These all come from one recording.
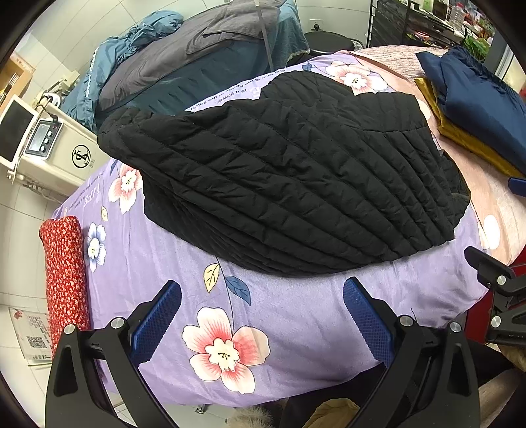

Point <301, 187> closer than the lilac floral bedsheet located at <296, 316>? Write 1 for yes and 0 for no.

1

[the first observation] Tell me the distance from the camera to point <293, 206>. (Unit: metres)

0.265

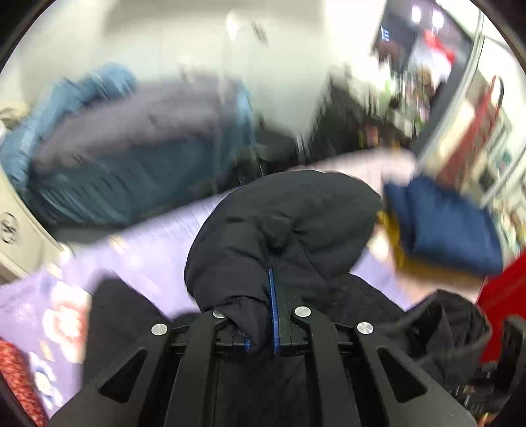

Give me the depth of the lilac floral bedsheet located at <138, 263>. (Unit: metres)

0.344

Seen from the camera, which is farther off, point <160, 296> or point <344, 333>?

point <160, 296>

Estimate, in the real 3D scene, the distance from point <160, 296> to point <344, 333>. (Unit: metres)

0.348

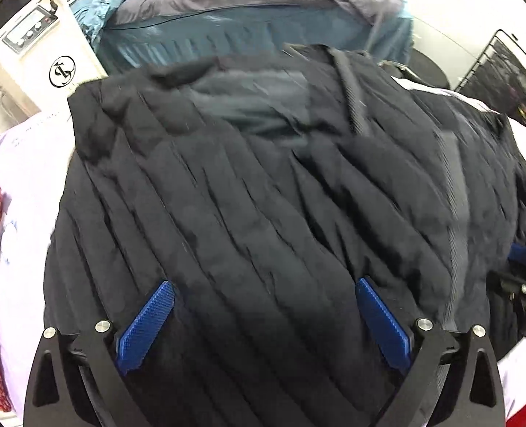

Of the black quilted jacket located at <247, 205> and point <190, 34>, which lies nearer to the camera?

black quilted jacket located at <247, 205>

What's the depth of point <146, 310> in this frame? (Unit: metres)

0.077

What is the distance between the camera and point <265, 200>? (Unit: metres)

0.120

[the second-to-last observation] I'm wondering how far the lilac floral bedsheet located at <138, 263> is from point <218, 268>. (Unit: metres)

0.339

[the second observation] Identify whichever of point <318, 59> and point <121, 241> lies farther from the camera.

point <318, 59>

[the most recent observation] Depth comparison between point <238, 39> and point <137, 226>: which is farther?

point <238, 39>

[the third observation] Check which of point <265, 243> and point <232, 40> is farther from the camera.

point <232, 40>

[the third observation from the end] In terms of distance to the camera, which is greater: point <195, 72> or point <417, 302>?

point <195, 72>

